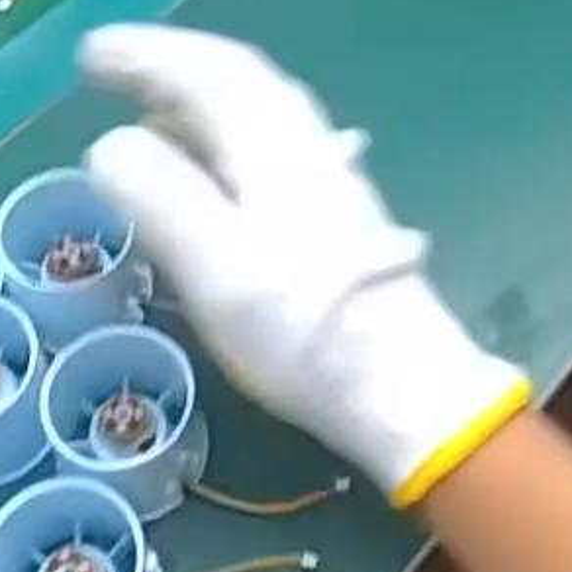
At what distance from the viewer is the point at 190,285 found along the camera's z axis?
36.4cm

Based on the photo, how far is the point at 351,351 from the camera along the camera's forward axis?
0.373m

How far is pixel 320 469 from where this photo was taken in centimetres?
45.1

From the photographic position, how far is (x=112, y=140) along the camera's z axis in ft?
1.197

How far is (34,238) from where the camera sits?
466mm

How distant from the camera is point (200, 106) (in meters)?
0.394

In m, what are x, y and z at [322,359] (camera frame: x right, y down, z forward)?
(0.011, 0.022, 0.373)

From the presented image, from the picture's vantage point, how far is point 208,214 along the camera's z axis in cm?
36.6

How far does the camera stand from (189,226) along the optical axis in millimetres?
362

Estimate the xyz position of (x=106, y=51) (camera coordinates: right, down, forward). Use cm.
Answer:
(-5.9, -7.7, 39.0)

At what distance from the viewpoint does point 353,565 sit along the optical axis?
43.6 cm
